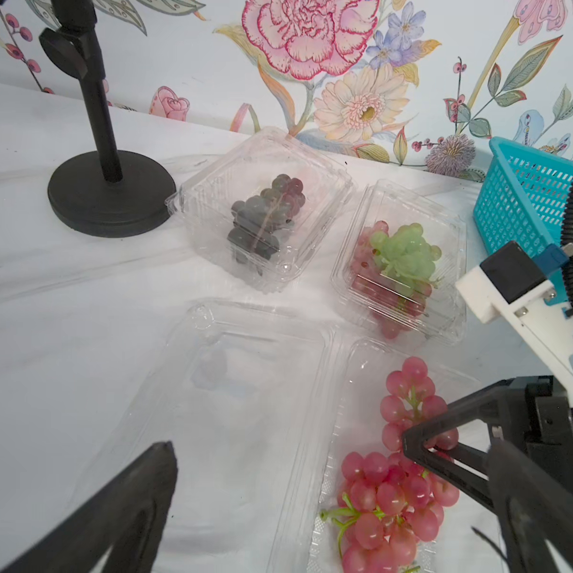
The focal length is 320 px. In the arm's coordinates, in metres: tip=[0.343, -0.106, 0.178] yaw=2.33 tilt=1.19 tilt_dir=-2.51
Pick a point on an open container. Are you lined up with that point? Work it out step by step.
Open container: at (225, 407)
Going straight down, the gripper lands at: (260, 521)
Offset right in the picture ~ -0.037 m
Offset up in the picture ~ 0.068 m
Picture right, in the arm's axes = (cos(yaw), sin(yaw)) = (cos(2.33), sin(2.33)) = (-0.688, 0.725)
Picture up, in the arm's axes = (-sin(yaw), cos(yaw)) = (-0.725, -0.688)
Move = offset right * picture right + offset up * picture up = -0.037 * (-0.688, 0.725) + 0.068 * (-0.725, -0.688) = (-0.024, -0.074) m
New position = tip + move = (0.343, -0.106) + (-0.024, -0.074) = (0.319, -0.180) m
Length of the move = sqrt((-0.024)**2 + (-0.074)**2) = 0.078 m
Lined up (within 0.02 m)? 0.078 >= 0.02, so no
